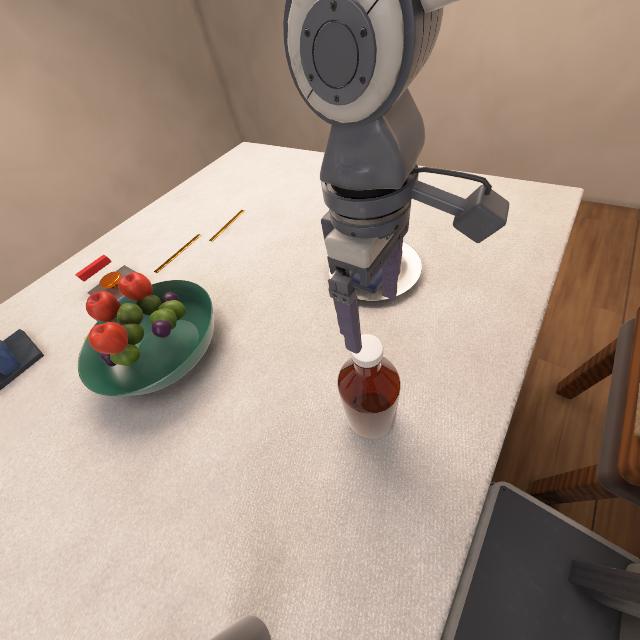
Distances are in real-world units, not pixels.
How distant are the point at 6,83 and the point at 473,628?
3.556 metres

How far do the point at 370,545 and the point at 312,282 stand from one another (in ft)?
2.007

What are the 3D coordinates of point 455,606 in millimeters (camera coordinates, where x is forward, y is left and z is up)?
(750, -368, -777)

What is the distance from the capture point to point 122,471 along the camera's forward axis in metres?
0.583

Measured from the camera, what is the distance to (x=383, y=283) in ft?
1.131

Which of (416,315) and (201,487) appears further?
(416,315)

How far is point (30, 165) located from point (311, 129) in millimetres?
2267

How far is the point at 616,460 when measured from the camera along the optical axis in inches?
26.18

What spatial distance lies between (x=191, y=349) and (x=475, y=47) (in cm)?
235.0

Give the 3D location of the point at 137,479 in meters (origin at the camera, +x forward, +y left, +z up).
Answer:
(0.568, 0.375, -0.327)

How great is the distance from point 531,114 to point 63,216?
351.6 centimetres

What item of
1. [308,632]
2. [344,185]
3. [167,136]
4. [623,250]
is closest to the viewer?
[344,185]

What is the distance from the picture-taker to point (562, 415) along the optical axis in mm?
1172

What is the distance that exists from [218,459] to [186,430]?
0.108 meters

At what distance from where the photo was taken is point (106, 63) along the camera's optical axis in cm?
214.1

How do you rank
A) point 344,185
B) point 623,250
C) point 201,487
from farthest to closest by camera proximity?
point 623,250 > point 201,487 > point 344,185

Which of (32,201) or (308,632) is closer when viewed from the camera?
(308,632)

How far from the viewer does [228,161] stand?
1.426 meters

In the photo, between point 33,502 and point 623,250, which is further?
point 623,250

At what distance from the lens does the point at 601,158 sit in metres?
1.715

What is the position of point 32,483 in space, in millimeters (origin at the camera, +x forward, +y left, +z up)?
(599, 622, -354)

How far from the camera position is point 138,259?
1036mm

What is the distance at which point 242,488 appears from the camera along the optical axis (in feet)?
1.728
